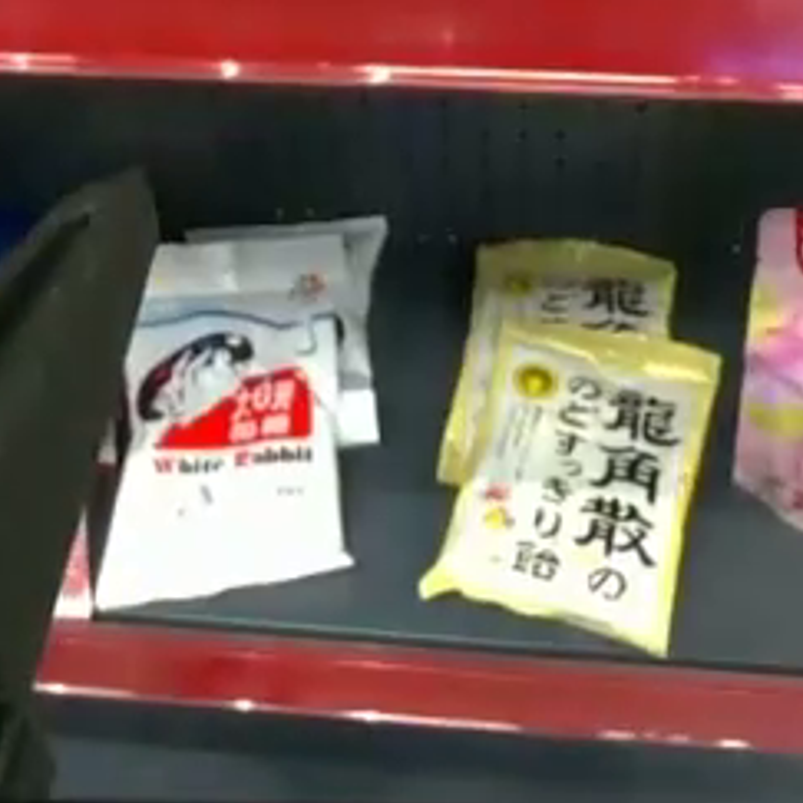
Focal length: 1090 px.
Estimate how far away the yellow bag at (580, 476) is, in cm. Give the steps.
Actual size ≈ 12.0 cm
Endpoints: (480, 452), (689, 503)
Size in pixels = sqrt((689 - 480)^2 + (503 - 452)^2) = 215 px
Depth = focal length * actual size / size in pixels = 1090 * 12.0 / 215 = 60.8 cm
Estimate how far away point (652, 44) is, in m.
0.265
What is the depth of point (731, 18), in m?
0.262
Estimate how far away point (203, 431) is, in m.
0.628
